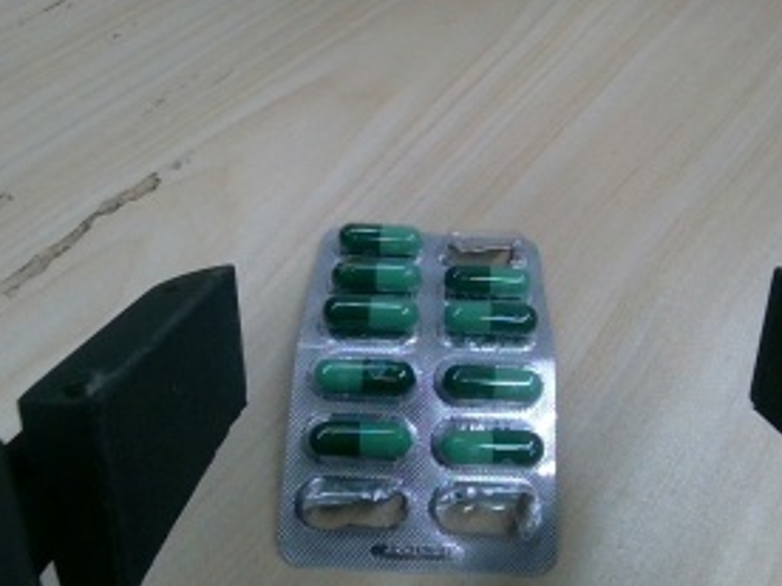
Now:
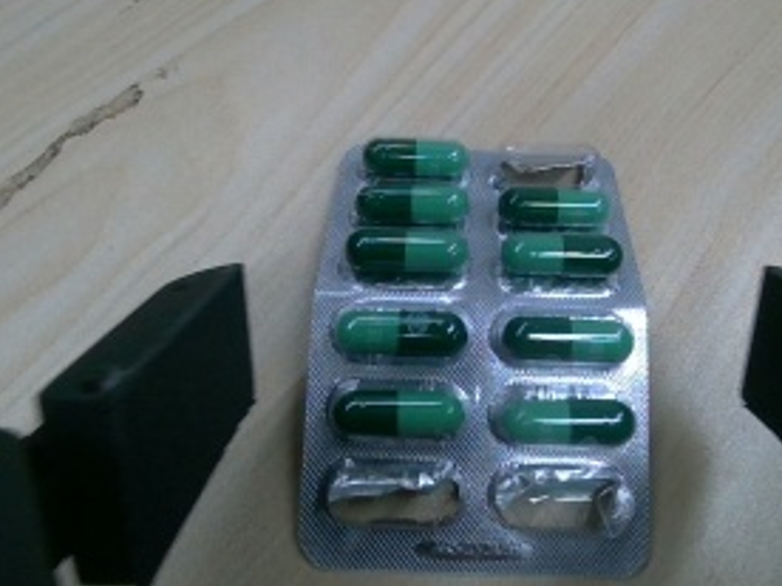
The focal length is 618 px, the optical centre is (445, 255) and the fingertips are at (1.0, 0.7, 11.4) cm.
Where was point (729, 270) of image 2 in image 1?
[628, 332]
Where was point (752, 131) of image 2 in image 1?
[650, 222]
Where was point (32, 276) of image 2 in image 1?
[65, 328]
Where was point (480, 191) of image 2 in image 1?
[431, 266]
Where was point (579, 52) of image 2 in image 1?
[515, 156]
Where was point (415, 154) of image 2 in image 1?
[380, 236]
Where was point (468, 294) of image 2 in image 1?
[418, 347]
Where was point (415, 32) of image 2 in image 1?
[383, 136]
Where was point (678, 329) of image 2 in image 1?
[587, 376]
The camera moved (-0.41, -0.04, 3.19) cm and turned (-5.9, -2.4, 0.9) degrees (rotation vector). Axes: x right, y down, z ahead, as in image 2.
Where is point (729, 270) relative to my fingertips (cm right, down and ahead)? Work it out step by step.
Same point in image 1: (628, 332)
Lens distortion: small
Without the rotation = (628, 332) rotated by (5.9, 2.4, -0.9) degrees = (656, 265)
Disparity in x = 656 - 729 = -73 px
Pixels from centre = 656 - 445 = 211 px
Depth = (focal length * move right - pixels from centre * move ahead) / disparity = (618 * (-0.41) - 211 * 3.19) / (-73) = (-253.38 - 673.09) / (-73) = -926.47 / (-73) = 12.7 cm
Right of the camera = (x - centre x) * depth / focal length = (729 - 445) * 12.7 / 618 = 5.8 cm
Down from the camera = (y - centre y) * depth / focal length = (270 - 255) * 12.7 / 618 = 0.3 cm
From the fingertips = (right, down, depth) - fingertips = (5.8, 0.3, 12.7) - (1.0, 0.7, 11.4) = (4.8, -0.4, 1.3) cm
Would the fingertips close on that exact spot? maybe
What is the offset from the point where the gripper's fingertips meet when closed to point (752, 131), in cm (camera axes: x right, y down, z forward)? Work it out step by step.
Same point in image 1: (650, 222)
Lens distortion: small
Without the rotation = (650, 222) rotated by (5.9, 2.4, -0.9) degrees = (681, 153)
Disparity in x = 681 - 752 = -71 px
Pixels from centre = 681 - 445 = 236 px
Depth = (focal length * move right - pixels from centre * move ahead) / disparity = (618 * (-0.41) - 236 * 3.19) / (-71) = (-253.38 - 752.84) / (-71) = -1006.22 / (-71) = 14.2 cm
Right of the camera = (x - centre x) * depth / focal length = (752 - 445) * 14.2 / 618 = 7.1 cm
Down from the camera = (y - centre y) * depth / focal length = (131 - 255) * 14.2 / 618 = -2.8 cm
From the fingertips = (right, down, depth) - fingertips = (7.1, -2.8, 14.2) - (1.0, 0.7, 11.4) = (6.1, -3.5, 2.8) cm
Would the fingertips close on that exact spot? no
